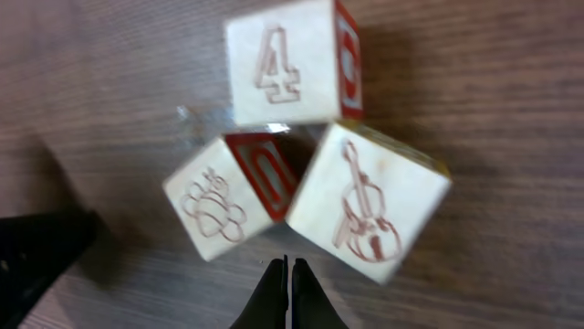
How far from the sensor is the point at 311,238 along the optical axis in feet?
0.253

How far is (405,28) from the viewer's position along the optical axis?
0.288 feet

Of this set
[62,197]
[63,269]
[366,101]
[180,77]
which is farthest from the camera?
[62,197]

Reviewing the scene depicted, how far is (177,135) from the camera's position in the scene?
0.131m

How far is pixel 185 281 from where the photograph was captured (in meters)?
0.143

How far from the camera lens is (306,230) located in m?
0.077

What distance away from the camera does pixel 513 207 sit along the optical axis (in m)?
0.083

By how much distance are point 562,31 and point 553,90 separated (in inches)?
0.56

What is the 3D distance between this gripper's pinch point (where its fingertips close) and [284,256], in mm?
22

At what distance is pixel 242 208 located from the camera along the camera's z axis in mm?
84

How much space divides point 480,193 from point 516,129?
0.065ft

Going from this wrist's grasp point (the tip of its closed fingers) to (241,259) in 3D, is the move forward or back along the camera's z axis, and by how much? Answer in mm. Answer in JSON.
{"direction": "forward", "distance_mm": 31}

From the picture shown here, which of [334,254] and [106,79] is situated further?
[106,79]

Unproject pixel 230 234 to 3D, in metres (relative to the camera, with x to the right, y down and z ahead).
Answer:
(-0.017, 0.021, 0.087)

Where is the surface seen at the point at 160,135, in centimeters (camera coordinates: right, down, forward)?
(-5.9, -1.3, 13.6)

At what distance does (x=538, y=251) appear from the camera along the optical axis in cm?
8.2

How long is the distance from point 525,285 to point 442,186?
5.1cm

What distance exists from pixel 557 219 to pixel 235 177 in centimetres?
8.8

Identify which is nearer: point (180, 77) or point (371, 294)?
point (371, 294)

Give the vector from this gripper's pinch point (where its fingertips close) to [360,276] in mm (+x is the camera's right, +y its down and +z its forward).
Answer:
(26, 5, 10)

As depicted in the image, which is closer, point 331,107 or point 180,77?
point 331,107

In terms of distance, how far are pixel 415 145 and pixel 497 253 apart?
0.039 metres

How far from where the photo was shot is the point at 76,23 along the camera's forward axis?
149mm

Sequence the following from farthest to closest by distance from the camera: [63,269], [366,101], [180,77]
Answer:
1. [63,269]
2. [180,77]
3. [366,101]

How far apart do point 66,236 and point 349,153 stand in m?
0.158

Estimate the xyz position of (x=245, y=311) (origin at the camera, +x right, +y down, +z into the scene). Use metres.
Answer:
(-0.009, 0.031, 0.062)

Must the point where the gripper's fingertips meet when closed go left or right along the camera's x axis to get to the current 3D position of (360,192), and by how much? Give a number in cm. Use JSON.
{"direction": "right", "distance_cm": 1.7}
